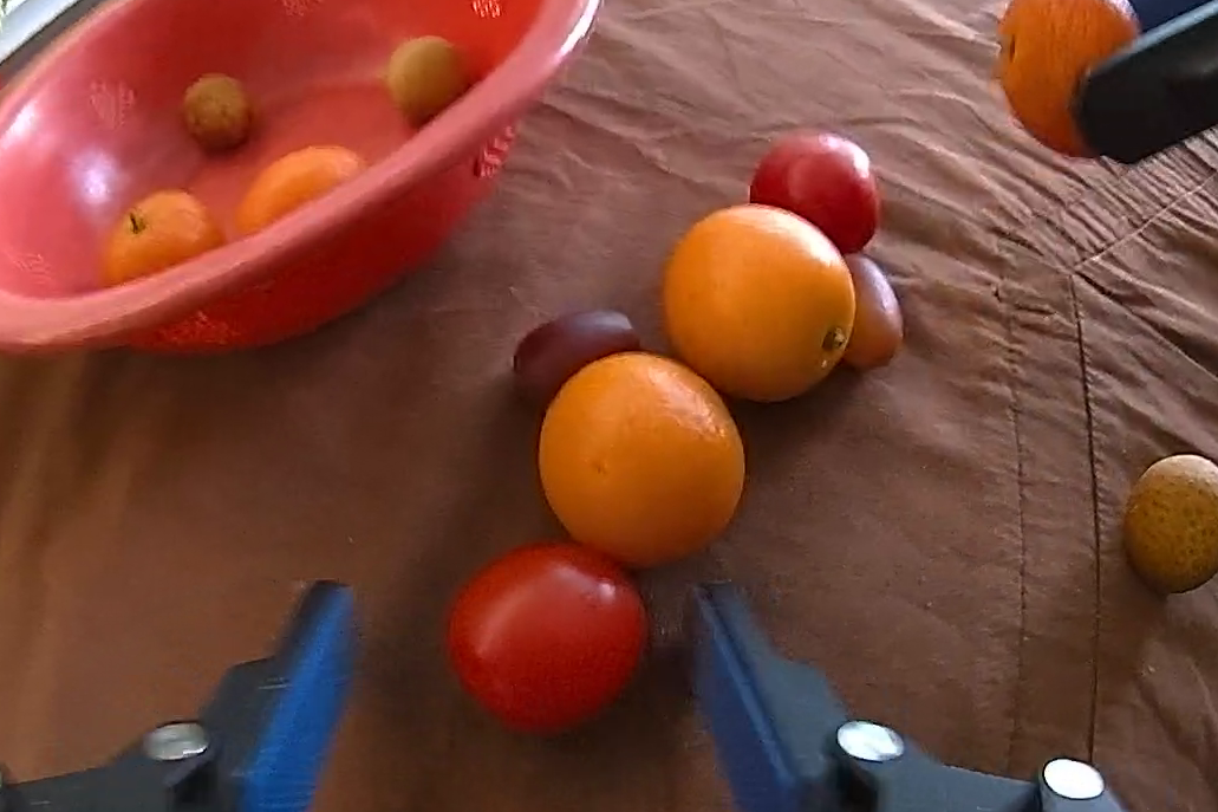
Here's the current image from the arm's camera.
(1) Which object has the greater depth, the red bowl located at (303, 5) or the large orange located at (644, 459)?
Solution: The red bowl.
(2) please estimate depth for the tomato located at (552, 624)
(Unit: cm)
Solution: 11 cm.
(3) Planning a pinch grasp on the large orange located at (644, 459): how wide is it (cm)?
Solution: 4 cm.
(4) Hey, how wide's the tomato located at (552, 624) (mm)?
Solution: 31 mm.
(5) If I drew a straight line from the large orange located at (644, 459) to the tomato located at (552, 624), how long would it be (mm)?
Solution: 29 mm.
